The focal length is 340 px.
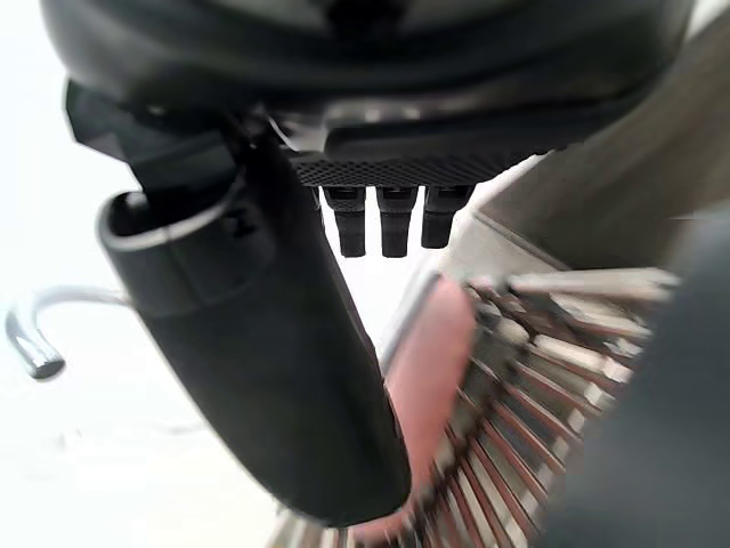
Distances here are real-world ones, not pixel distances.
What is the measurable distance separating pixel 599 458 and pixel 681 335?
3.0 centimetres

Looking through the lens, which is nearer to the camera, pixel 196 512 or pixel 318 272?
pixel 318 272

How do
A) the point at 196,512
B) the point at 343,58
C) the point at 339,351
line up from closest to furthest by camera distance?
the point at 343,58
the point at 339,351
the point at 196,512

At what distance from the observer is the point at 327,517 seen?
7.5 centimetres

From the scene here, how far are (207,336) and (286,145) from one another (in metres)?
0.03

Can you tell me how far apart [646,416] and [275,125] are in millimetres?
82

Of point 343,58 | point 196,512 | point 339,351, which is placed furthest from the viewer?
point 196,512

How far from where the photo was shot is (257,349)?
5.4 cm

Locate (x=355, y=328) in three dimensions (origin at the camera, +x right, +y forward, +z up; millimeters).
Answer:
(-3, 69, -10)

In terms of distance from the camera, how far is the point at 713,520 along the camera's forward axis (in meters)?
0.07

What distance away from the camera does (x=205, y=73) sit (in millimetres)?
42

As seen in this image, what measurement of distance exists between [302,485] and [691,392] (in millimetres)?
76

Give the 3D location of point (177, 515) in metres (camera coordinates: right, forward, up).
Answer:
(-0.290, 0.514, -0.353)

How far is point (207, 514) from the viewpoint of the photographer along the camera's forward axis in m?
0.51

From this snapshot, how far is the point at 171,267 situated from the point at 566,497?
91mm

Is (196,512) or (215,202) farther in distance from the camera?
(196,512)

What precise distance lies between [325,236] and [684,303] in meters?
0.07

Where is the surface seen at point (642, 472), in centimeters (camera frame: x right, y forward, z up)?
(4.9, 6.1, -3.5)

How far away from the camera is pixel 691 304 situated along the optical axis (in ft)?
0.20

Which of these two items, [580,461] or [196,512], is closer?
[580,461]

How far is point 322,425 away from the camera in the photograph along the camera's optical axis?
0.211 feet

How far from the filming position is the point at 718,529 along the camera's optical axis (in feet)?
0.21

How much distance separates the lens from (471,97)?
0.154 feet
